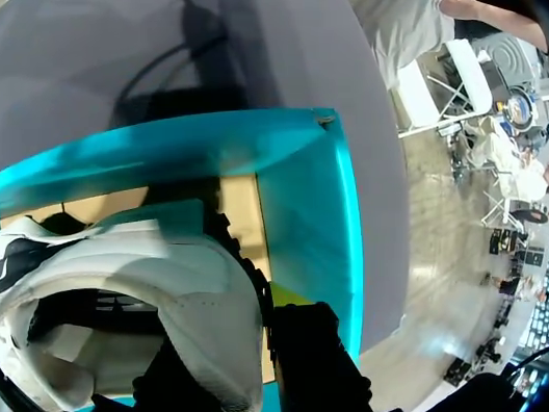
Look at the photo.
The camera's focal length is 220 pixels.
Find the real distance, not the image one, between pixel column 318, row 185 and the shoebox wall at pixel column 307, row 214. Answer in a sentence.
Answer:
As the crow flies, pixel column 318, row 185 to the shoebox wall at pixel column 307, row 214 is 25 mm.
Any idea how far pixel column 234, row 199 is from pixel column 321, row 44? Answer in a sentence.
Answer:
Pixel column 234, row 199 and pixel column 321, row 44 are 249 mm apart.
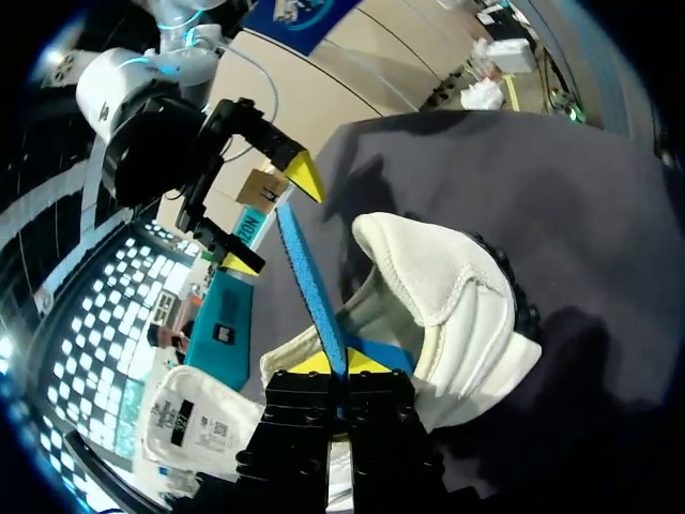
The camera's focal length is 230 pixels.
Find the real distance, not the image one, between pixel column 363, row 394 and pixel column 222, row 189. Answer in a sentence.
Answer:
As the crow flies, pixel column 363, row 394 to pixel column 222, row 189 is 2400 mm.
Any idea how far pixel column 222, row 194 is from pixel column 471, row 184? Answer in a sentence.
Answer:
Pixel column 222, row 194 and pixel column 471, row 184 are 2354 mm apart.
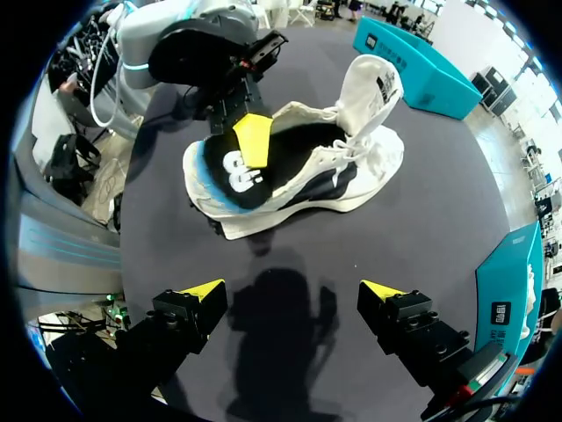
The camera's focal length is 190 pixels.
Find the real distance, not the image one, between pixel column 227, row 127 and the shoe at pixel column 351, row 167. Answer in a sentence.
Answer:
As the crow flies, pixel column 227, row 127 to the shoe at pixel column 351, row 167 is 121 mm.
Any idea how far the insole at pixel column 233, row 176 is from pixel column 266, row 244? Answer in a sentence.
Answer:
The insole at pixel column 233, row 176 and pixel column 266, row 244 are 125 mm apart.
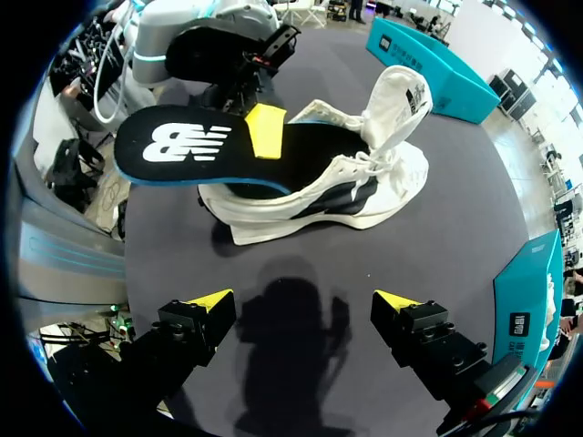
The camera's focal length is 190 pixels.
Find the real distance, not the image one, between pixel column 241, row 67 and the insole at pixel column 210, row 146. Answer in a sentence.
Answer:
As the crow flies, pixel column 241, row 67 to the insole at pixel column 210, row 146 is 95 mm.
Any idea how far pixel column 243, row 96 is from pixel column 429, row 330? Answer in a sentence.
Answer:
Pixel column 243, row 96 and pixel column 429, row 330 are 200 mm apart.
